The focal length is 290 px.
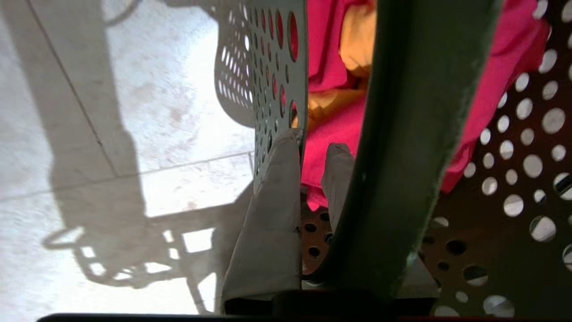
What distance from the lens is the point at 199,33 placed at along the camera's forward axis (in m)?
0.416

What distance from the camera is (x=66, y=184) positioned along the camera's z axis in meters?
0.476

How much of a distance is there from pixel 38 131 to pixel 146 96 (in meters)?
0.163

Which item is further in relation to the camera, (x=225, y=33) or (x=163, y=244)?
(x=163, y=244)

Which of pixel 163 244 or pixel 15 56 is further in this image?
pixel 163 244

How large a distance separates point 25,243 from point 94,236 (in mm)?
108

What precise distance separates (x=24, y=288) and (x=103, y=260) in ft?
0.508

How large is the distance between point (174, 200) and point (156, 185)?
0.148 ft

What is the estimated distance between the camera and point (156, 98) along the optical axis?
0.444m

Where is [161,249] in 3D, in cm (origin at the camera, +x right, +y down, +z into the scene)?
(-25.2, 18.1, 59.2)

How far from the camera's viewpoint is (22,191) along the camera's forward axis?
46.3 cm

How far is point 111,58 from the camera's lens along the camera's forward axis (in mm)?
402

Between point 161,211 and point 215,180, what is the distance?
0.120 metres

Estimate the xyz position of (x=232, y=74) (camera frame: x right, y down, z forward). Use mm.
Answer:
(-81, -137, 456)

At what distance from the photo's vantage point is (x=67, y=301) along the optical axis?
59.9cm

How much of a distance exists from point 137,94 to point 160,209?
0.221 meters

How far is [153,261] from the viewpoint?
1.972ft

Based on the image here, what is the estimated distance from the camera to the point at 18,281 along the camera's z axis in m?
0.547

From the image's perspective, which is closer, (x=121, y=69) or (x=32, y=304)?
(x=121, y=69)

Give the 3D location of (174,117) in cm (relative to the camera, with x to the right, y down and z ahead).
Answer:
(-17.6, -7.0, 46.6)

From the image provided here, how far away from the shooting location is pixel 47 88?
40.1 centimetres
